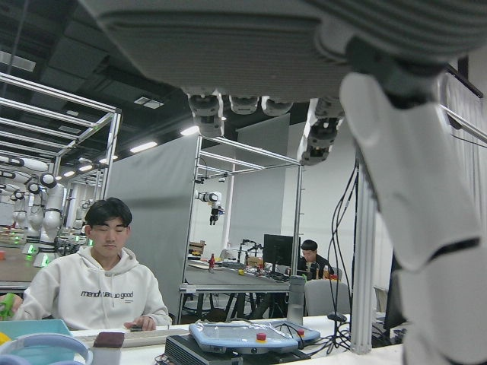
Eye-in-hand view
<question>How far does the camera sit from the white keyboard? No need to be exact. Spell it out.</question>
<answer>One hundred sixteen centimetres.</answer>
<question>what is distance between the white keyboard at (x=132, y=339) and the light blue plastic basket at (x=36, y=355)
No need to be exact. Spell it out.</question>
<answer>Forty-four centimetres.</answer>
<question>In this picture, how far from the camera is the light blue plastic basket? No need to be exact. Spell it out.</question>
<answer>Seventy-five centimetres.</answer>
